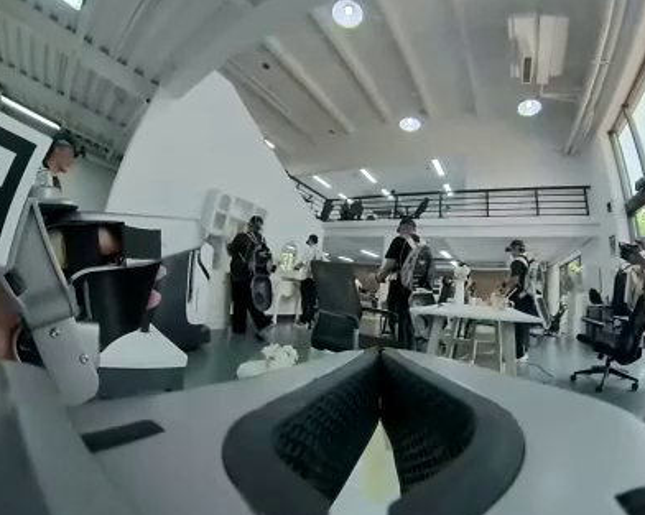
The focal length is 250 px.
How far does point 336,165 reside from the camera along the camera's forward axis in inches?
298.39

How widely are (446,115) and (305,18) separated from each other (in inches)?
172.42

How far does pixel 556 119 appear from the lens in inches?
146.12

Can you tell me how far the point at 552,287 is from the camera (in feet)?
16.54

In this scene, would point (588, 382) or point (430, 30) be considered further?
point (430, 30)

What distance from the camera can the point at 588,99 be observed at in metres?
2.37

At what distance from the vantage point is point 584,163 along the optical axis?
348.6 centimetres

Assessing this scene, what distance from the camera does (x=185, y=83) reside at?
2033mm

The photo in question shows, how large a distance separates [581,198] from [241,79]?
9.29 metres

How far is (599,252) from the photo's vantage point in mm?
3187

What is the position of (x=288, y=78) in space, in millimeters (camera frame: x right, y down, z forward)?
(-1128, -4731, 5823)

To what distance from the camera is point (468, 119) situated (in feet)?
17.09

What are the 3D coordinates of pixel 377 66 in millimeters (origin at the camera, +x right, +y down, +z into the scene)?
(1118, -4629, 4916)

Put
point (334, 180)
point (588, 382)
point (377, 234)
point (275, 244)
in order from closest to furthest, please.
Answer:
point (588, 382), point (275, 244), point (377, 234), point (334, 180)

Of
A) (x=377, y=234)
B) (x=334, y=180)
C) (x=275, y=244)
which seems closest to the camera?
(x=275, y=244)

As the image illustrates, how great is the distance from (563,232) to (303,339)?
222.58 inches

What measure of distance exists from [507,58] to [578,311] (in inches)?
230.90

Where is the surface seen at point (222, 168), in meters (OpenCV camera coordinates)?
(-1.584, -1.330, 3.739)

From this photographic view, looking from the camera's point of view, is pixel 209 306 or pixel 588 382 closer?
pixel 588 382

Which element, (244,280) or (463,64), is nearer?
(244,280)

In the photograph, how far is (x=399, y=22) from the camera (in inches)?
140.15

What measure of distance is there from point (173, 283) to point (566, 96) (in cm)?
716.9

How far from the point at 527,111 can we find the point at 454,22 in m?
2.42
